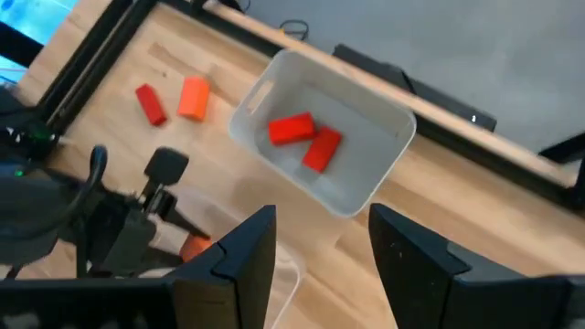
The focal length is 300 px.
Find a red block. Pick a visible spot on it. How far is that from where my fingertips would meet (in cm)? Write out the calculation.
Where the fingertips would meet: at (326, 216), depth ~ 10.9 cm
Red block: at (327, 140), depth ~ 40.3 cm
Forward = object depth - fingertip depth = 40.3 - 10.9 = 29.4 cm
Right of the fingertips ~ 3.0 cm
Down from the fingertips ~ -5.3 cm
Straight-line distance = sqrt(forward**2 + right**2 + down**2) = sqrt(29.4**2 + 3.0**2 + (-5.3)**2) = 30.0 cm
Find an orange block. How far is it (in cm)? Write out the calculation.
Pixel: (196, 85)
Opposite edges: (190, 118), (199, 76)
Size in the image = sqrt((199 - 190)**2 + (118 - 76)**2) = 43 px
True size ~ 6.8 cm
Distance = focal length * true size / size in the image = 300 * 6.8 / 43 = 47.4 cm
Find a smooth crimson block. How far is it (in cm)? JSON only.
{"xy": [149, 100], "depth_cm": 48.9}
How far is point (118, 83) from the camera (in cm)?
53.3
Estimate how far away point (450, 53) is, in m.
1.252
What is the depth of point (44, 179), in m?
0.217
